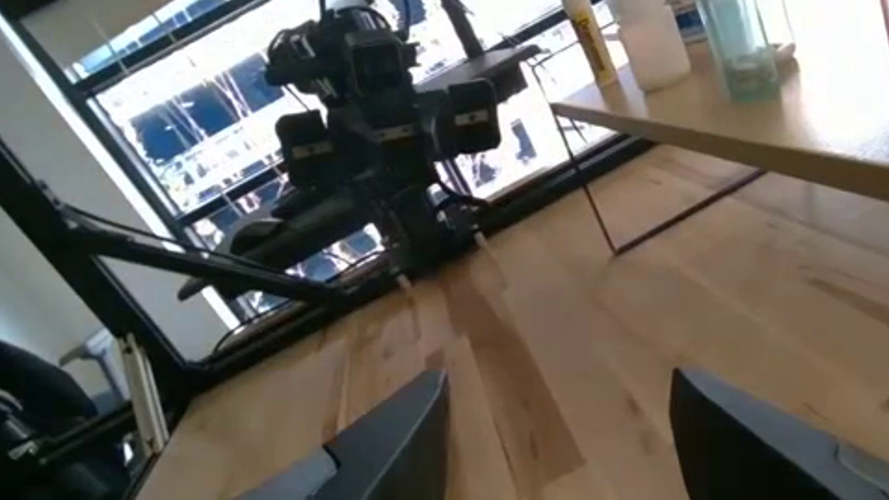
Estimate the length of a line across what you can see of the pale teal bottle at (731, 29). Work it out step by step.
Physical size: about 2.3 cm
Edge pixels: (709, 37), (762, 19)
Apparent size = sqrt((762 - 709)^2 + (37 - 19)^2) = 56 px
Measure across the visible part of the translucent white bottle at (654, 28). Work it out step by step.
Physical size: about 3.0 cm
Edge pixels: (622, 41), (673, 22)
Apparent size = sqrt((673 - 622)^2 + (41 - 22)^2) = 54 px
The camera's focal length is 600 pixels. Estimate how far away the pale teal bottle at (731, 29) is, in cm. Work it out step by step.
Distance = focal length * physical size / apparent size = 600 * 2.3 / 56 = 24.6 cm
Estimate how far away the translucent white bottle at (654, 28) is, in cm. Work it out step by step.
Distance = focal length * physical size / apparent size = 600 * 3.0 / 54 = 33.3 cm
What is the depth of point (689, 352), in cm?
37.8
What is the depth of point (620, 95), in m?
0.39
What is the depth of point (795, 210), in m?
0.46
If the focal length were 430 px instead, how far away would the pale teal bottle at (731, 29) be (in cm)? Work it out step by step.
Distance = focal length * physical size / apparent size = 430 * 2.3 / 56 = 17.7 cm
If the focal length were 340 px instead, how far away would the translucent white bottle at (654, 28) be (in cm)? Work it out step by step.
Distance = focal length * physical size / apparent size = 340 * 3.0 / 54 = 18.9 cm
